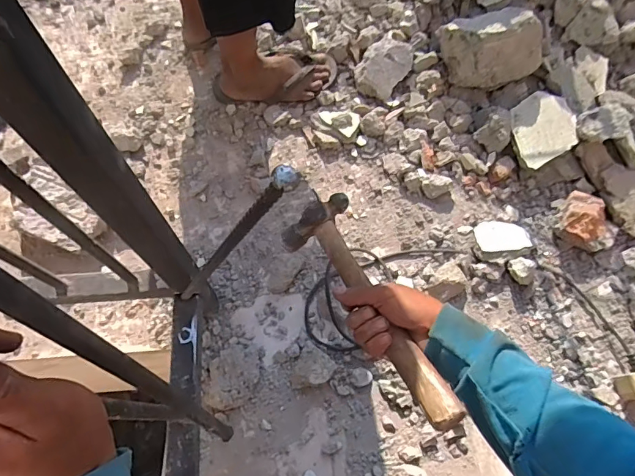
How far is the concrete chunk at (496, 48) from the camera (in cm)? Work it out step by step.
Opposite edges: (438, 42), (542, 42)
Real size across the line of sight ≈ 20.7 cm
Size in the image = 542 − 438 = 104 px
Focal length ≈ 440 px
Distance = focal length × real size ÷ size in the image = 440 × 20.7 ÷ 104 = 87.6 cm
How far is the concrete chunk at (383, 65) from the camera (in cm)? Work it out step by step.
Opposite edges: (401, 41), (364, 95)
Real size across the line of sight ≈ 14.0 cm
Size in the image = √((401 − 364)² + (95 − 41)²) = 65 px
Distance = focal length × real size ÷ size in the image = 440 × 14.0 ÷ 65 = 94.8 cm
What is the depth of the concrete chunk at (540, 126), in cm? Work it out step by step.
Opposite edges: (537, 91), (537, 169)
Real size across the line of sight ≈ 15.7 cm
Size in the image = 169 − 91 = 78 px
Distance = focal length × real size ÷ size in the image = 440 × 15.7 ÷ 78 = 88.6 cm
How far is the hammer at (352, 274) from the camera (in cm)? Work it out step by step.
Opposite edges: (313, 192), (446, 430)
Real size across the line of sight ≈ 30.1 cm
Size in the image = √((446 − 313)² + (430 − 192)²) = 273 px
Distance = focal length × real size ÷ size in the image = 440 × 30.1 ÷ 273 = 48.5 cm
